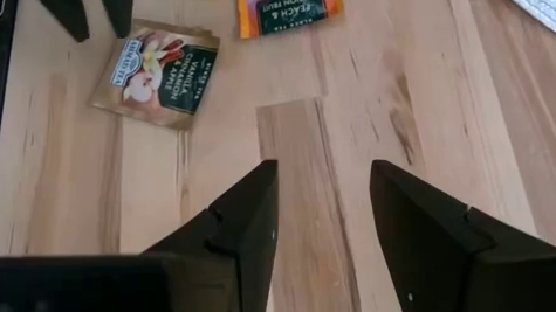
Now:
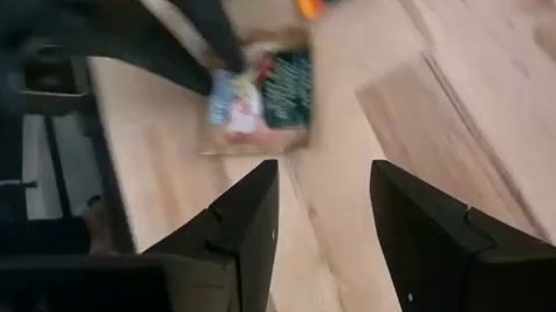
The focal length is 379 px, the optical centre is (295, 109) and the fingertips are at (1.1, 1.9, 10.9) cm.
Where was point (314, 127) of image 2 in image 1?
[199, 116]
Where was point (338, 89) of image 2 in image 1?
[242, 100]
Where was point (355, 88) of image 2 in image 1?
[257, 105]
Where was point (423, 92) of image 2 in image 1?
[306, 128]
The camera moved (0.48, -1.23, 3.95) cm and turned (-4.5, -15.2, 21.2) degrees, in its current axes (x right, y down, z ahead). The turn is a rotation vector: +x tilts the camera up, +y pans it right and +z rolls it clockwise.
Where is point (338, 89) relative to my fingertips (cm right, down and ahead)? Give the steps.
Same point in image 1: (242, 100)
Lens distortion: small
With the camera's turn undone = (242, 100) rotated by (4.5, 15.2, -21.2) degrees = (336, 72)
Parallax in y = 72 - 89 = -17 px
Pixels from centre = 72 - 109 = -37 px
Depth = (focal length · move down - pixels from centre · move ahead) / parallax = (379 · (-1.23) - (-37) · 3.95) / (-17) = (-466.17 - (-146.15)) / (-17) = -320.02 / (-17) = 18.8 cm
Right of the camera = (x - centre x) · depth / focal length = (338 - 295) · 18.8 / 379 = 2.1 cm
Down from the camera = (y - centre y) · depth / focal length = (89 - 109) · 18.8 / 379 = -1.0 cm
Offset = (right, down, depth) - fingertips = (2.1, -1.0, 18.8) - (1.1, 1.9, 10.9) = (1.0, -2.9, 7.9) cm
Would the fingertips close on that exact spot? no
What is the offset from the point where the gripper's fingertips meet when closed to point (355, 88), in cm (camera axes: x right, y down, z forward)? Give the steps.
Same point in image 1: (257, 105)
Lens distortion: small
With the camera's turn undone = (257, 105) rotated by (4.5, 15.2, -21.2) degrees = (352, 71)
Parallax in y = 71 - 88 = -17 px
Pixels from centre = 71 - 109 = -38 px
Depth = (focal length · move down - pixels from centre · move ahead) / parallax = (379 · (-1.23) - (-38) · 3.95) / (-17) = (-466.17 - (-150.1)) / (-17) = -316.07 / (-17) = 18.6 cm
Right of the camera = (x - centre x) · depth / focal length = (355 - 295) · 18.6 / 379 = 2.9 cm
Down from the camera = (y - centre y) · depth / focal length = (88 - 109) · 18.6 / 379 = -1.0 cm
Offset = (right, down, depth) - fingertips = (2.9, -1.0, 18.6) - (1.1, 1.9, 10.9) = (1.8, -2.9, 7.7) cm
Would the fingertips close on that exact spot? no
